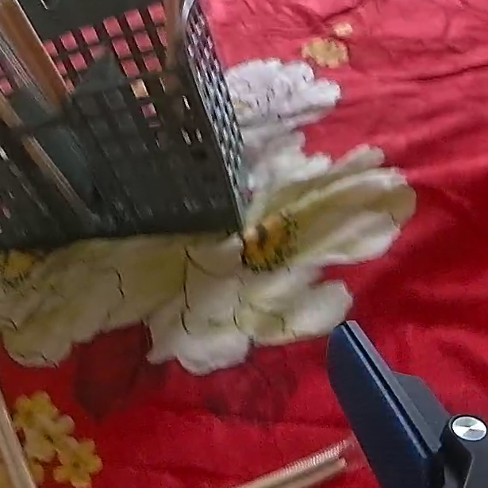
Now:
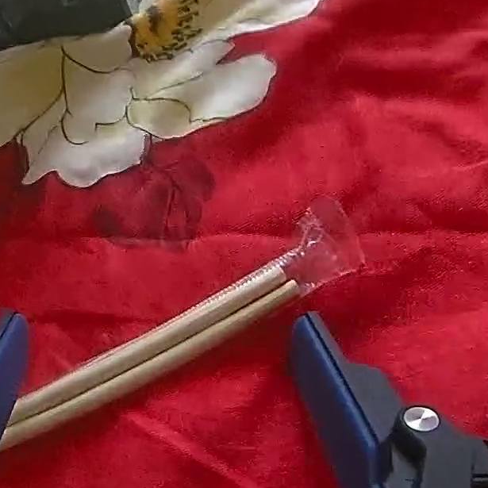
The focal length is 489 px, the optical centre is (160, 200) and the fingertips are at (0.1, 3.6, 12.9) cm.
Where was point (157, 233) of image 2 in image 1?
[252, 415]
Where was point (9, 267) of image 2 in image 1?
[135, 425]
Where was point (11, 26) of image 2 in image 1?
[140, 218]
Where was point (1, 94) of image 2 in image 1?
[131, 280]
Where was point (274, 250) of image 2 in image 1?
[334, 438]
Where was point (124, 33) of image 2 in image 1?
[237, 248]
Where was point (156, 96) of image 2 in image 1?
[259, 307]
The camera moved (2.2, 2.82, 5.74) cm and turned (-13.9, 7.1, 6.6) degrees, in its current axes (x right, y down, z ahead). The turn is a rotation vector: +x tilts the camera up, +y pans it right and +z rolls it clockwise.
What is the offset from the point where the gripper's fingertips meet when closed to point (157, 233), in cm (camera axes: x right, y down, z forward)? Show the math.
In image 1: (252, 415)
Lens distortion: too large to triangulate
Depth ≈ 14.6 cm
Right of the camera = (x − centre x) × depth / focal length = (157 − 160) × 14.6 / 489 = -0.1 cm
Down from the camera = (y − centre y) × depth / focal length = (233 − 200) × 14.6 / 489 = 1.0 cm
Offset = (right, down, depth) − fingertips = (-0.1, 1.0, 14.6) − (0.1, 3.6, 12.9) = (-0.2, -2.6, 1.7) cm
Between the fingers? no
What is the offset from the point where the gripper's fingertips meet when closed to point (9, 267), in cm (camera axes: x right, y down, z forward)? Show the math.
In image 1: (135, 425)
Lens distortion: large, but it mostly cancels out here
Corrected for the turn = (135, 425) rotated by (13.9, -7.1, -6.6) degrees = (96, 300)
Disparity in x = 96 − 9 = 87 px
Pixels from centre = 96 − 160 = -64 px
Depth = (focal length × move right − pixels from centre × move ahead) / disparity = (489 × 2.2 − (-64) × 5.74) / 87 = (1075.8 − (-367.36)) / 87 = 1443.16 / 87 = 16.6 cm
Right of the camera ≈ -5.4 cm
Down from the camera ≈ 2.4 cm
Offset = (right, down, depth) − fingertips = (-5.4, 2.4, 16.6) − (0.1, 3.6, 12.9) = (-5.5, -1.2, 3.7) cm
Between the fingers? no
